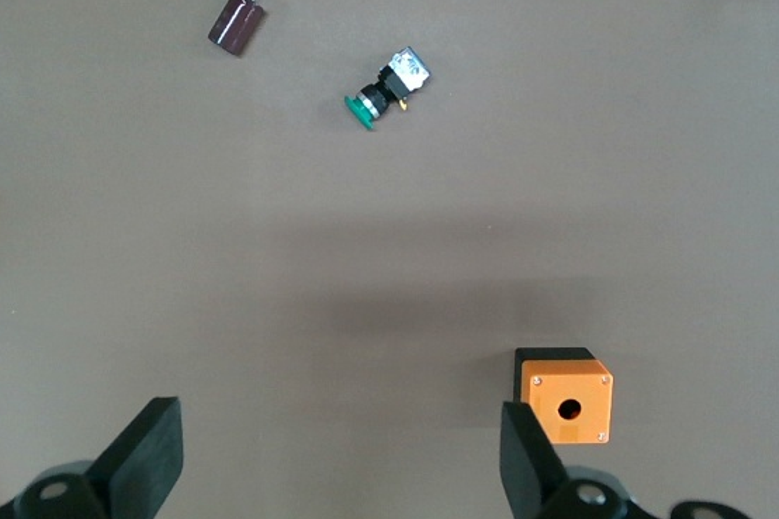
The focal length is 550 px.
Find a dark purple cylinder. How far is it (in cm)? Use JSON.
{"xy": [238, 21], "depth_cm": 49.2}
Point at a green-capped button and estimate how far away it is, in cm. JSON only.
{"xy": [387, 93], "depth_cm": 50.1}
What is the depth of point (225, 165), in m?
0.53
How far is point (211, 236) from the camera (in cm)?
54.7
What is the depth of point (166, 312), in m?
0.56
